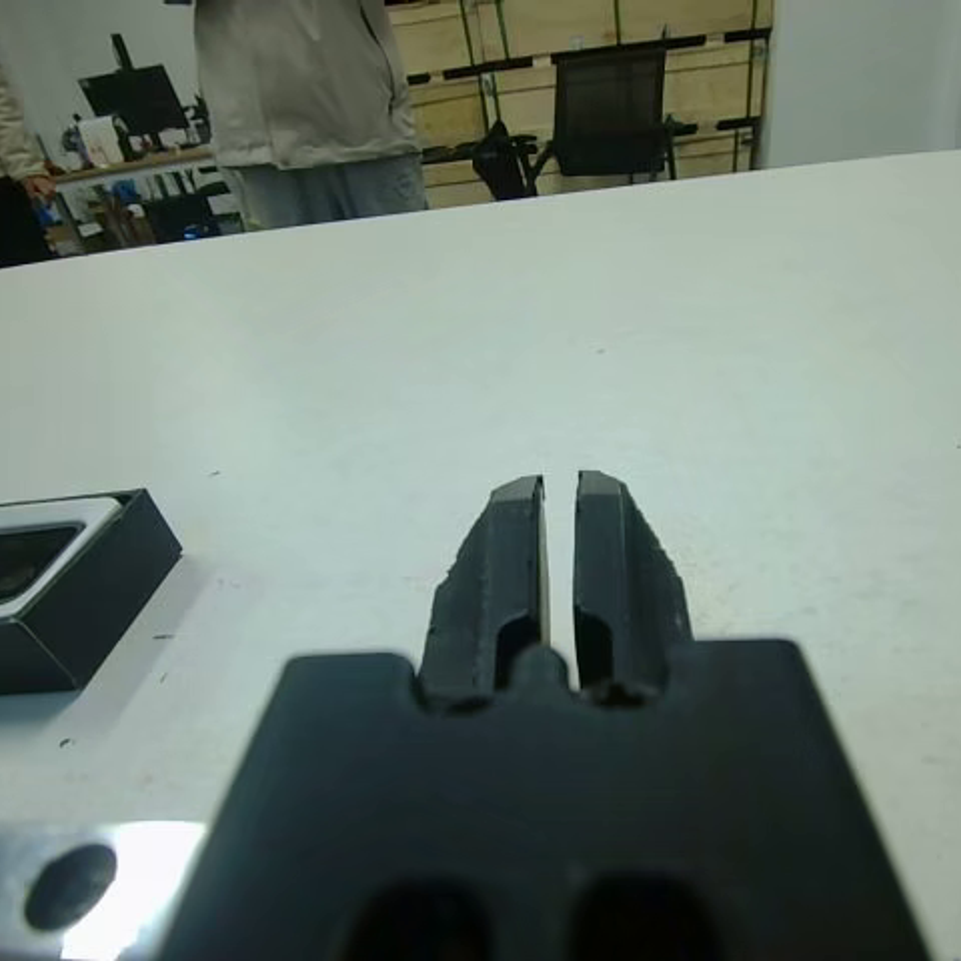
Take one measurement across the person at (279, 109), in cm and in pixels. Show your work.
Real span ≈ 39.0 cm
Edges: (209, 118), (408, 93)
Apparent span = √((408 − 209)² + (118 − 93)²) = 201 px
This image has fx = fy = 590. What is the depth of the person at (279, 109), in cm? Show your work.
Distance = focal length × real span / apparent span = 590 × 39.0 / 201 = 114.5 cm
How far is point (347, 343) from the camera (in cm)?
29.8
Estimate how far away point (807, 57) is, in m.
2.10
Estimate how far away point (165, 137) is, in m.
2.87
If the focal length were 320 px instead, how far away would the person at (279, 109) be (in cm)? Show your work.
Distance = focal length × real span / apparent span = 320 × 39.0 / 201 = 62.1 cm
